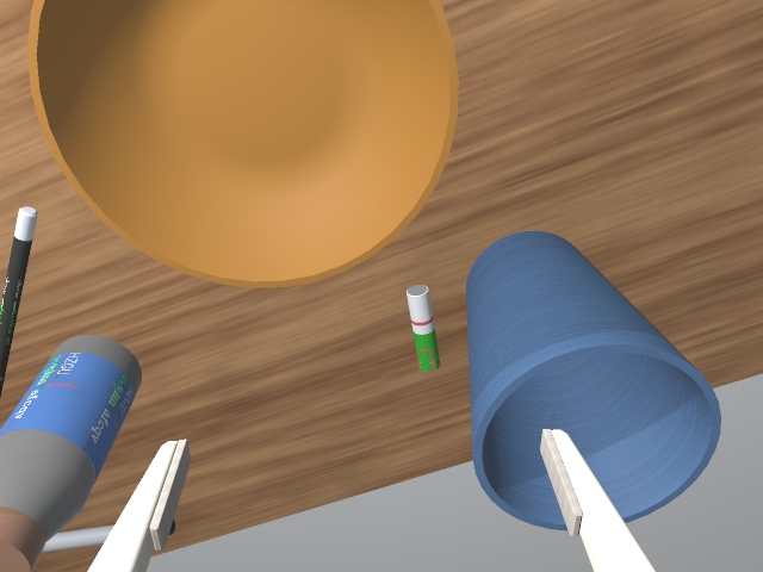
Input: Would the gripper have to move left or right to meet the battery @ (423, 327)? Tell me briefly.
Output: Looks like right.
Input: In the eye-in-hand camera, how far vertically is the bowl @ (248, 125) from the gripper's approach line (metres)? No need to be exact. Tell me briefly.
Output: About 0.01 m up.
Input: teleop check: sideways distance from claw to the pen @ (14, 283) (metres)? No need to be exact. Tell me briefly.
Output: 0.16 m left, more or less.
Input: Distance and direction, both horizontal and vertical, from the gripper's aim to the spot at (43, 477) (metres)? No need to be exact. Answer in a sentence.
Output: Shift it 0.12 m left and 0.10 m down.
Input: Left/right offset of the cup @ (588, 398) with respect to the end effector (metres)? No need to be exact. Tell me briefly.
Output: 0.09 m right.
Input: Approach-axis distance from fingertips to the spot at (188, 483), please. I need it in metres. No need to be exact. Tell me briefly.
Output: Roughly 0.19 m ahead of the tips.
